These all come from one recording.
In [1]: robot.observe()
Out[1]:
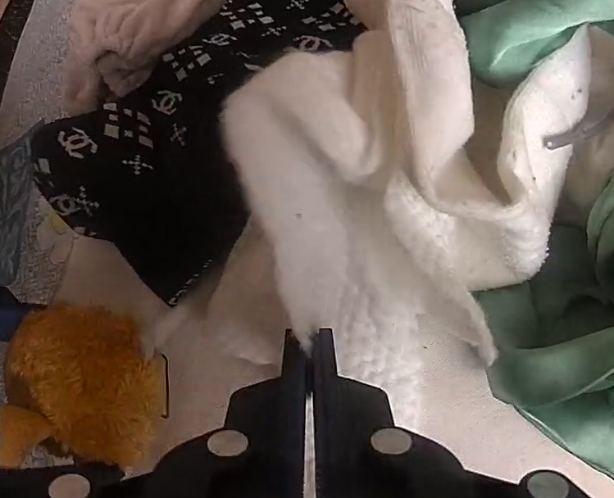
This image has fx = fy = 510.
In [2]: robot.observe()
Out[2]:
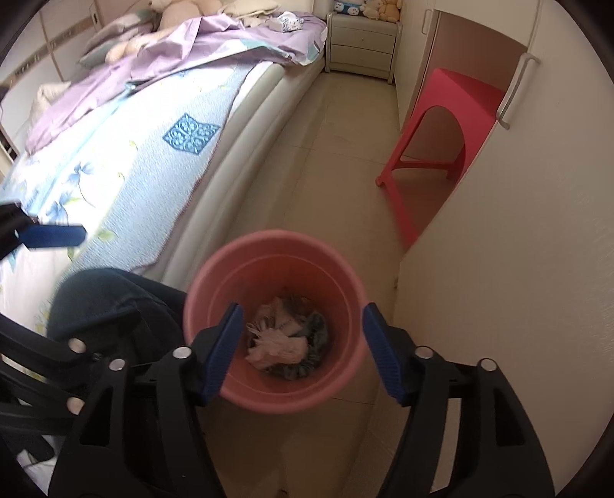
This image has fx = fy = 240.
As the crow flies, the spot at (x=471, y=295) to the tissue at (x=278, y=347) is 14 inches.
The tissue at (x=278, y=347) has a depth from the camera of 17 inches.
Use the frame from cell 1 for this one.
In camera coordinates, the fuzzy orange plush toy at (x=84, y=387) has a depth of 5 inches.
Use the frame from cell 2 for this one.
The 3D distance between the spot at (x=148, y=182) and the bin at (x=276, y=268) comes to 11 inches.
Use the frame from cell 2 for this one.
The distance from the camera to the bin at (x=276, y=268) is 17 inches.
